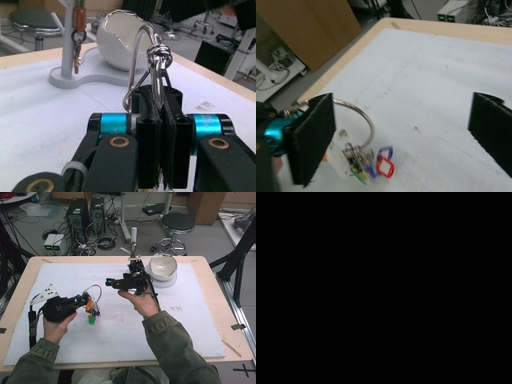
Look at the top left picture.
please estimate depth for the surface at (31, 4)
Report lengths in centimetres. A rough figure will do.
Close to 223 cm.
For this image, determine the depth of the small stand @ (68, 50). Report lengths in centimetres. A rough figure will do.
Somewhere near 39 cm.
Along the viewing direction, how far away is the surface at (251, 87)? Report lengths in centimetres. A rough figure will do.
The camera is 232 cm from the surface at (251, 87).
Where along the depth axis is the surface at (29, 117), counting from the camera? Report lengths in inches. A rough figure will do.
13 in from the camera.
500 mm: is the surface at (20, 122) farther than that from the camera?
no
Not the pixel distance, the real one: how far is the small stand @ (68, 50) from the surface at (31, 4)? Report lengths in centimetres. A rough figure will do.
Estimated: 217 cm.
